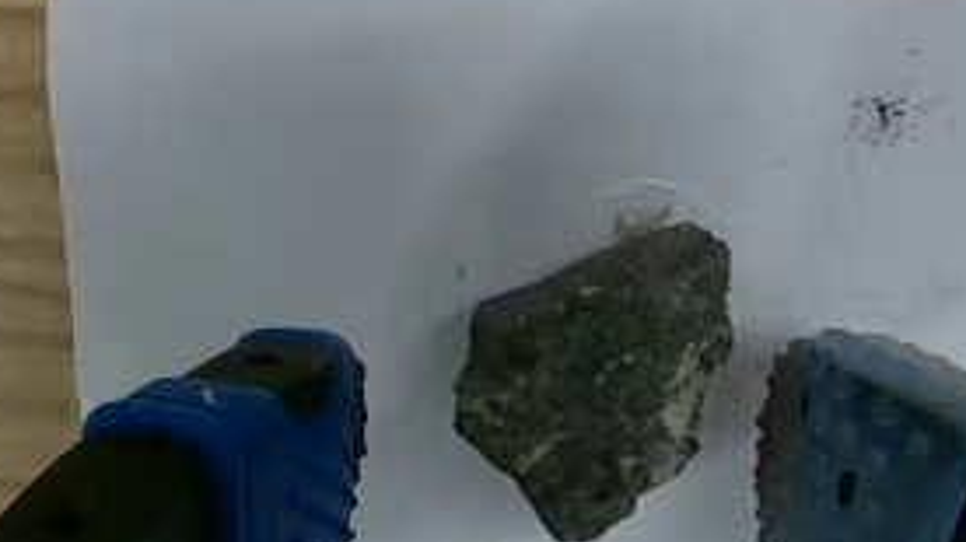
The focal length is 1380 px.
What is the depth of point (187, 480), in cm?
10.5
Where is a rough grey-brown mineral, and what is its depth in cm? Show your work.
Pixel: (593, 361)
Edges: (497, 463), (726, 257)
Size in the image = sqrt((726 - 497)^2 + (463 - 257)^2) = 308 px
Real size: about 2.4 cm
Distance from the camera = focal length * real size / size in the image = 1380 * 2.4 / 308 = 10.8 cm
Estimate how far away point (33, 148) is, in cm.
12.3
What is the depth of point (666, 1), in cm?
11.0
